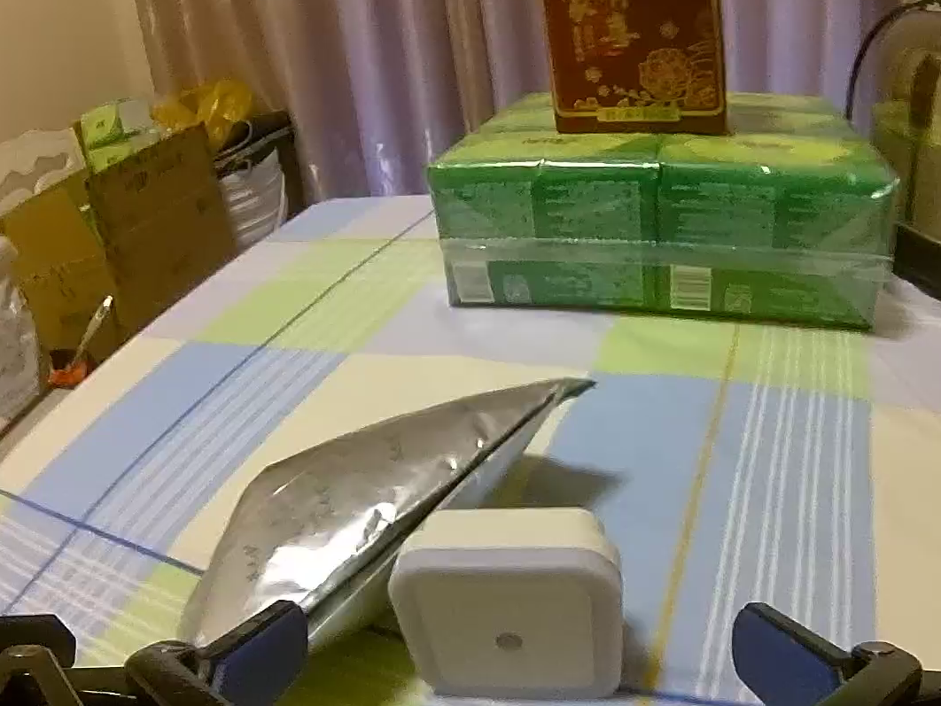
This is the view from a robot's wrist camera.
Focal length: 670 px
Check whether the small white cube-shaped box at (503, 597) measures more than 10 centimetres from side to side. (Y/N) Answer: N
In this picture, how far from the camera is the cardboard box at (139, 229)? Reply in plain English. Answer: Measured from the camera, the cardboard box at (139, 229) is 94.9 centimetres away.
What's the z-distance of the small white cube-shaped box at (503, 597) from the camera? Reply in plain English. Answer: In camera coordinates, the small white cube-shaped box at (503, 597) has a depth of 17.1 centimetres.
